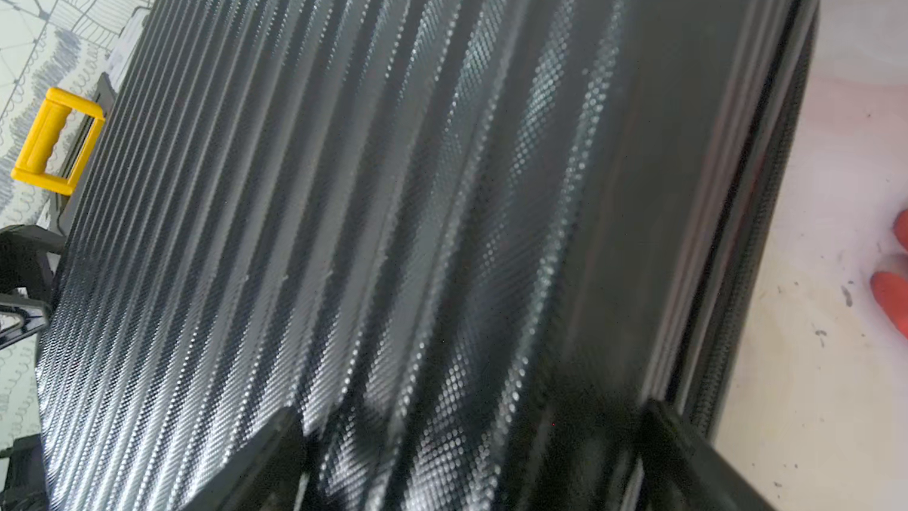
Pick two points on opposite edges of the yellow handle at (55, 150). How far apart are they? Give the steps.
Real size: about 12.5 cm
Edges: (40, 187), (80, 96)
Size in pixels = sqrt((80 - 40)^2 + (187 - 96)^2) = 99 px
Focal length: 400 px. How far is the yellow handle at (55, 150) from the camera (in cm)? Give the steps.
Distance from the camera = focal length * real size / size in pixels = 400 * 12.5 / 99 = 50.5 cm
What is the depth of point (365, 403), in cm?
8.8
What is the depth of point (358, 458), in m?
0.09
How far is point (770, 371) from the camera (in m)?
0.21
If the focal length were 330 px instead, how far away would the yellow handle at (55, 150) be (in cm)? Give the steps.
Distance from the camera = focal length * real size / size in pixels = 330 * 12.5 / 99 = 41.7 cm
